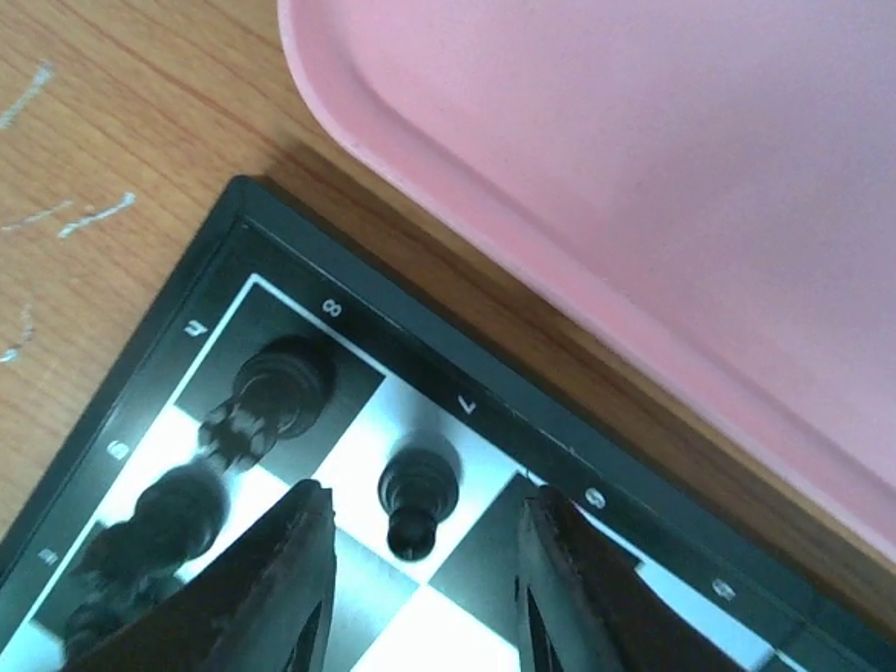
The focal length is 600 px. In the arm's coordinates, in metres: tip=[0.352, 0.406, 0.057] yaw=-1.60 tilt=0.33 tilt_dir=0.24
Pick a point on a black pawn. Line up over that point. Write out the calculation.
Black pawn: at (418, 493)
Where the gripper would land: (440, 470)
Offset right in the image ≈ -0.003 m
Offset up in the image ≈ -0.003 m
Image right, in the arm's axes = (cos(yaw), sin(yaw)) = (cos(-1.60), sin(-1.60)) = (-0.029, -1.000)
Image up, in the arm's axes = (-sin(yaw), cos(yaw)) = (1.000, -0.029)
Move = offset right × image right + offset up × image up = -0.003 × (-0.029, -1.000) + (-0.003) × (1.000, -0.029) = (-0.003, 0.003) m
New position = tip + move = (0.352, 0.406) + (-0.003, 0.003) = (0.349, 0.409) m
Distance to move = √((-0.003)² + 0.003²) = 0.004 m
Lined up before the move (within 0.02 m)? 0.004 < 0.02, so yes
